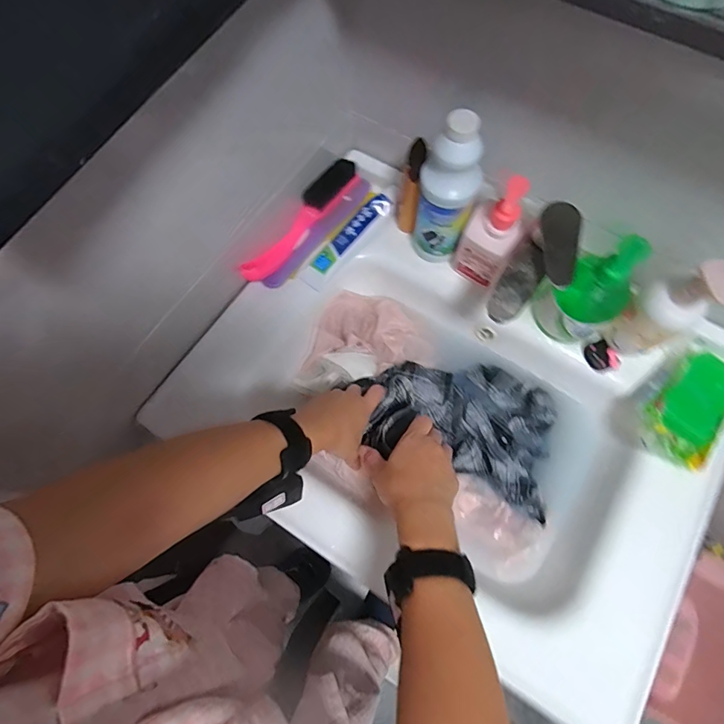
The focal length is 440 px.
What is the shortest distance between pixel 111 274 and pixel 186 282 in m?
0.100

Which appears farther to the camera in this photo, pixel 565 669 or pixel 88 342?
pixel 565 669

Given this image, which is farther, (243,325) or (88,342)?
(243,325)

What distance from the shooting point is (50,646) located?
0.725 feet

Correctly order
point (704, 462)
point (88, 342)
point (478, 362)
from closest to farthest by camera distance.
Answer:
1. point (88, 342)
2. point (704, 462)
3. point (478, 362)

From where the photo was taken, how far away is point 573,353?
0.559 metres

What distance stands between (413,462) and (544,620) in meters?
0.247

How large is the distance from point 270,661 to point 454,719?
0.705ft

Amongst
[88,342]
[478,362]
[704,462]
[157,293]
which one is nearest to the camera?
[88,342]

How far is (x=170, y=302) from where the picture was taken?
0.465 meters

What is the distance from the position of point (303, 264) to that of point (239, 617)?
0.413 meters

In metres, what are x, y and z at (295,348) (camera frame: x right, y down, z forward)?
(-0.088, -0.017, 0.576)

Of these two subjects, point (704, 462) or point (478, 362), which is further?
point (478, 362)

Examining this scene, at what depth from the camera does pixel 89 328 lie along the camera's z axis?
0.382 m

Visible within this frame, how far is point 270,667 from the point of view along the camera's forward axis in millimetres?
390

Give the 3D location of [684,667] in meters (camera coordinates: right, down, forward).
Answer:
(0.823, 0.780, 1.112)

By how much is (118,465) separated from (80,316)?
163mm

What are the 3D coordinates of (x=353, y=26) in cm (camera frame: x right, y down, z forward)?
(-0.9, -36.6, 47.5)

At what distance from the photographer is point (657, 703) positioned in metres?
1.126

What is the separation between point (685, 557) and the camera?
0.457m

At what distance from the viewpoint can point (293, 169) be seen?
53.9cm

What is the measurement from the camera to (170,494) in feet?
0.926

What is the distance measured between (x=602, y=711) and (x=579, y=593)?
0.100m
